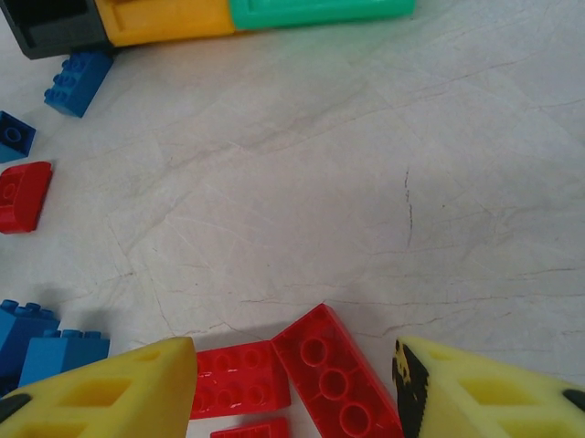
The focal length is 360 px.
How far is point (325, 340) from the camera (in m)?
0.16
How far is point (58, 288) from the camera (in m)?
0.27
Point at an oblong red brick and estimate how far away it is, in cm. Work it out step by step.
Pixel: (334, 378)
Edges: (303, 402), (369, 366)
Size in the image = sqrt((369 - 303)**2 + (402 - 366)**2) = 75 px
Actual size ~ 3.3 cm
Depth = focal length * actual size / size in the image = 360 * 3.3 / 75 = 15.8 cm
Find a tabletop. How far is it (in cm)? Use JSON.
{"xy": [366, 182], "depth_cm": 20.6}
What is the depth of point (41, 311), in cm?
24.9
